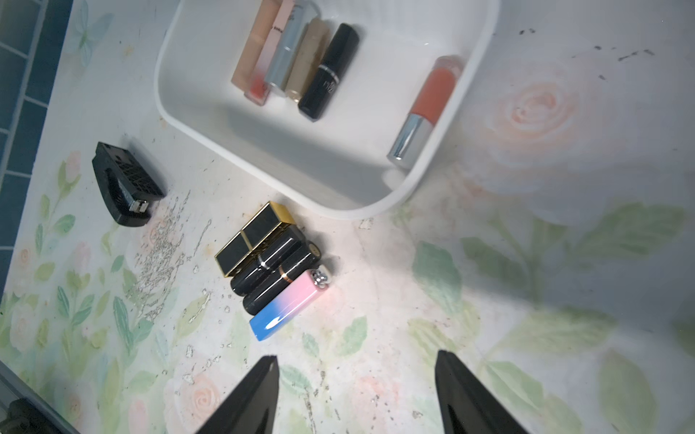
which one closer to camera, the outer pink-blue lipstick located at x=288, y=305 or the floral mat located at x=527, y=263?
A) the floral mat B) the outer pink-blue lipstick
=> A)
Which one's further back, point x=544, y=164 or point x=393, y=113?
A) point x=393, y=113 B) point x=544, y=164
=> A)
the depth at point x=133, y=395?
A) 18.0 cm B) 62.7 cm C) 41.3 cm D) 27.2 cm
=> D)
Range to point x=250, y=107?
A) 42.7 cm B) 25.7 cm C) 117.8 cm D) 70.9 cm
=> B)
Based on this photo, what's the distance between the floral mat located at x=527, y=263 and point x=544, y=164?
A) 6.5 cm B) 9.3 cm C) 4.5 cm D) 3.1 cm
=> A)
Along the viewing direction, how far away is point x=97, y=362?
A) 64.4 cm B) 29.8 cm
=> B)
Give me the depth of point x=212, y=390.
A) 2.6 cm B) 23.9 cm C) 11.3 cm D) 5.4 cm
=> B)
